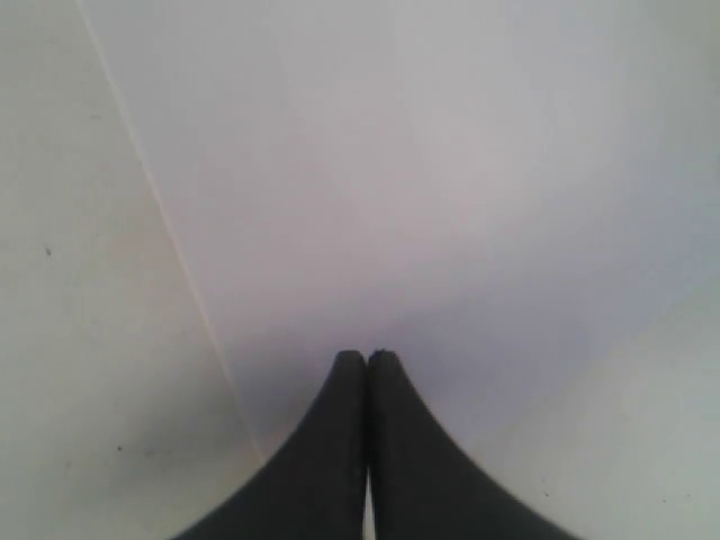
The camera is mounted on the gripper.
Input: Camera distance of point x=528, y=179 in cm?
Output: 16.1 centimetres
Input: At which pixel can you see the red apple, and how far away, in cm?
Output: Not found
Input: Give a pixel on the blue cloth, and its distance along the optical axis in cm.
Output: Not visible
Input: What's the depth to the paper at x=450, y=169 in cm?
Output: 14.9 centimetres
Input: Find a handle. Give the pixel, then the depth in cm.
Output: Not in frame
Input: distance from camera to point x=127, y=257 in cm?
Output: 11.0 centimetres
